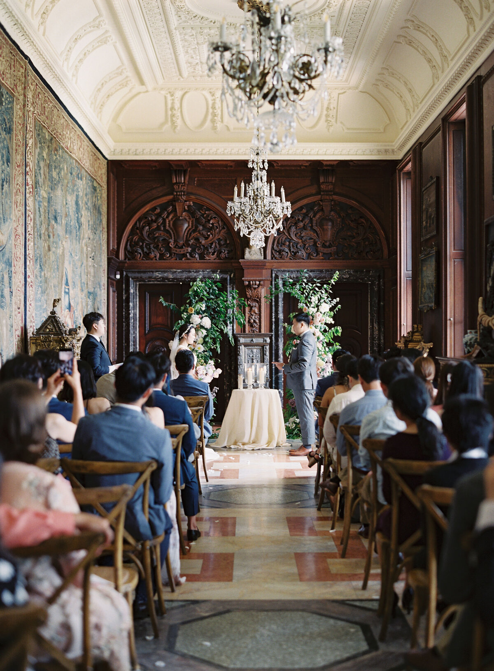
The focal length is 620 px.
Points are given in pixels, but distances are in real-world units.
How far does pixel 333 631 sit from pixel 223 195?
8389mm

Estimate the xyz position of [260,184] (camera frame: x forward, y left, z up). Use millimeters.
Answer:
(8000, -174, 1958)

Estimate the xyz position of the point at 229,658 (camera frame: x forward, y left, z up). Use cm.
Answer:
(280, 8, -147)

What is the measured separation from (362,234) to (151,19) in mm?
4899

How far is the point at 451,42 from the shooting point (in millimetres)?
6836

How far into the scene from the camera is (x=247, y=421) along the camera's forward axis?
8375 mm

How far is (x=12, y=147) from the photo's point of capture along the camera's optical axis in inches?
227

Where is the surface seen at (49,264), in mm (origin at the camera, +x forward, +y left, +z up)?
(6965, 2235, 807)

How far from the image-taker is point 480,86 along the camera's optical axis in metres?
6.36

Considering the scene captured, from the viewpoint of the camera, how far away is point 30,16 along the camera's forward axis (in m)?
6.05

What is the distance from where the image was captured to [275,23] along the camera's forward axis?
3.97 meters

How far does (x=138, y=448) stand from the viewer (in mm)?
2934

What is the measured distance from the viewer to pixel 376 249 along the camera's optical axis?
10570mm

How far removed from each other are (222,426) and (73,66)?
5.03 meters

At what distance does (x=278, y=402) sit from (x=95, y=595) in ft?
20.7

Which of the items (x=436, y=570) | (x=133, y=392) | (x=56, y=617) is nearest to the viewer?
(x=56, y=617)

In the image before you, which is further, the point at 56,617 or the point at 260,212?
the point at 260,212

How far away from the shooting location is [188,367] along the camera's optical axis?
19.5 ft

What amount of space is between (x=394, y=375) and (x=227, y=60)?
2.40m

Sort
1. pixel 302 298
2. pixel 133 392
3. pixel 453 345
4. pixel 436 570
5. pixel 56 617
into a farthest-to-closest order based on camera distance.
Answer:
pixel 302 298, pixel 453 345, pixel 133 392, pixel 436 570, pixel 56 617

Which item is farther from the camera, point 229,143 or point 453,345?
point 229,143

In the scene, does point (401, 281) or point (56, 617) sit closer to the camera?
point (56, 617)

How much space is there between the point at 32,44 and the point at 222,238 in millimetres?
4867
